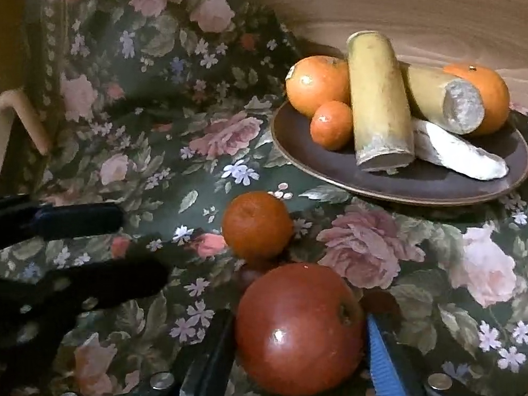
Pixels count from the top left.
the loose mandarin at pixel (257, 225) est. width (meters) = 0.038
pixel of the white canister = No white canister in view
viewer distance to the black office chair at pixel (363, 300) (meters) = No black office chair in view
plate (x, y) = (512, 166)
